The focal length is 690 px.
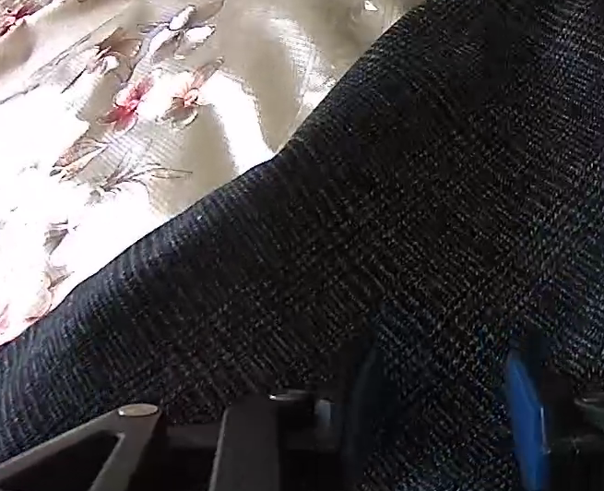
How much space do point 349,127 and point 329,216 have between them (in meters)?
0.032

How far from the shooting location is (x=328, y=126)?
211 mm

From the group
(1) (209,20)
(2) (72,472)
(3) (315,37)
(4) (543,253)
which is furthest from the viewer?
(1) (209,20)

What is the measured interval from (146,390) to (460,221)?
0.096 metres

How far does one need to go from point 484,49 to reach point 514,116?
0.031 metres

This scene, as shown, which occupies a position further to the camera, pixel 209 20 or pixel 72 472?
pixel 209 20

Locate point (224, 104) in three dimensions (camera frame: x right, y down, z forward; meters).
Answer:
(-0.036, -0.062, 0.302)

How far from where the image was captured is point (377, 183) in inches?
7.80

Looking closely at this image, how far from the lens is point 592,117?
19.2cm

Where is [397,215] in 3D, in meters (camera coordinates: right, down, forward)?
(0.027, -0.008, 0.192)

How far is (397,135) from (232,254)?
0.062m

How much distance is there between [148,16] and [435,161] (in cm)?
28.6

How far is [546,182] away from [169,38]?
260 millimetres

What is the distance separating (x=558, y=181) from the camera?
18.5 centimetres

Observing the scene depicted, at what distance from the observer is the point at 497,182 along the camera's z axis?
0.192 m

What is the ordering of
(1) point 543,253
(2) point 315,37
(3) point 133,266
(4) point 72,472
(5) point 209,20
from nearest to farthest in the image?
(4) point 72,472 → (1) point 543,253 → (3) point 133,266 → (2) point 315,37 → (5) point 209,20

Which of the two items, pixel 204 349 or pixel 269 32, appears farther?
pixel 269 32

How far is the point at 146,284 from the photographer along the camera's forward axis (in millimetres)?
194

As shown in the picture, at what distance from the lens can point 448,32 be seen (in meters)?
0.224

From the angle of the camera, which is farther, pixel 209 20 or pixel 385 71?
pixel 209 20

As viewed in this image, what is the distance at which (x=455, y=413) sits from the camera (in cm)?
14.9

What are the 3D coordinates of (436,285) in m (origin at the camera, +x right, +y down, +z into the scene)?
(0.035, 0.011, 0.178)

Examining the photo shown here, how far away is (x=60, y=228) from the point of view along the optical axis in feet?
1.010
